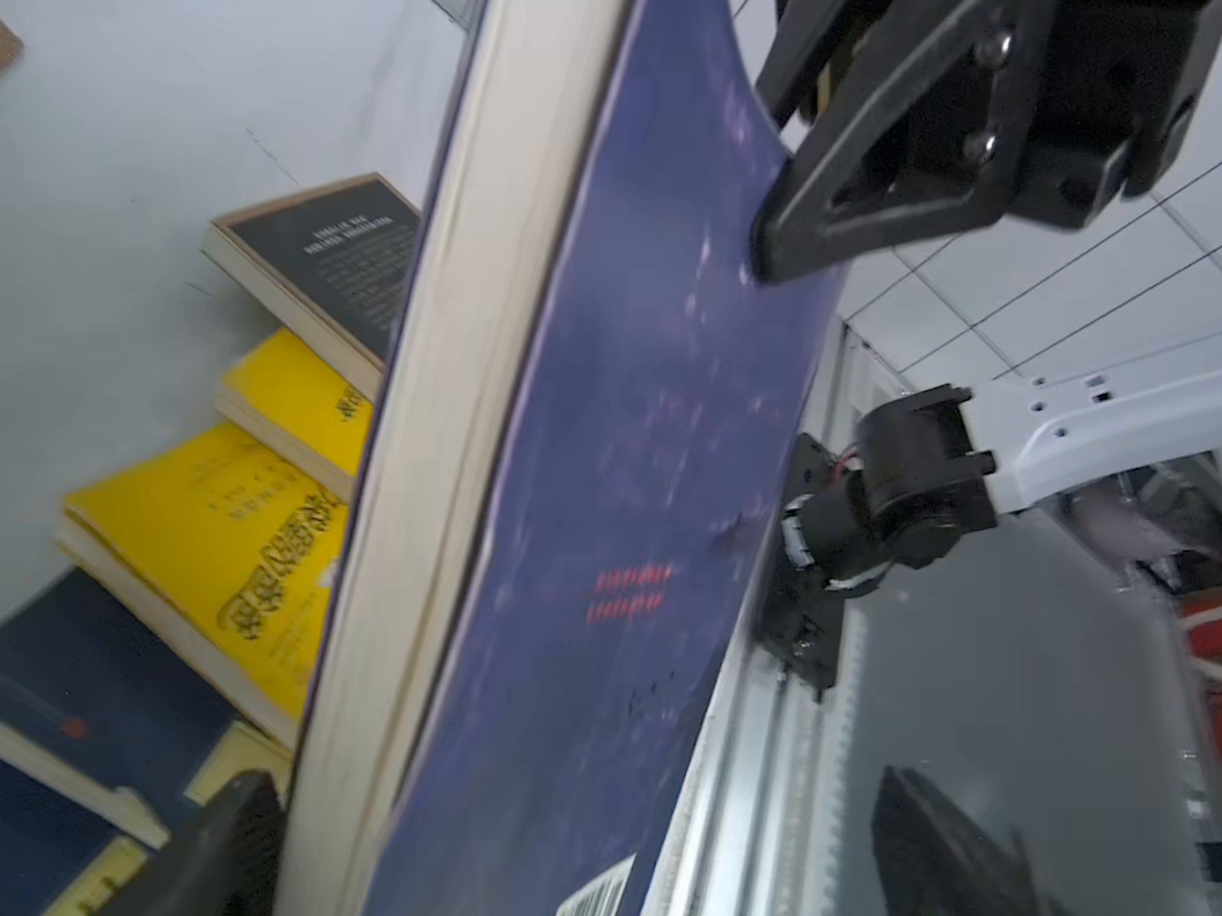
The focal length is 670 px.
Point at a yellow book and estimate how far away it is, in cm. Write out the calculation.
Pixel: (210, 533)
Edge pixels: (163, 640), (311, 478)
Size in the image = √((311 − 163)² + (640 − 478)²) = 219 px
Actual size ≈ 8.7 cm
Depth = focal length × actual size / size in the image = 670 × 8.7 / 219 = 26.6 cm
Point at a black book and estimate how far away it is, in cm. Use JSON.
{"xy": [317, 252], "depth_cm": 36.1}
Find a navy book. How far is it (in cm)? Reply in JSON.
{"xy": [71, 695], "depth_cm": 22.0}
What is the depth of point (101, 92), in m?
0.383
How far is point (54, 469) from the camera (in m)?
0.286
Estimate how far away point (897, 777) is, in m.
0.091
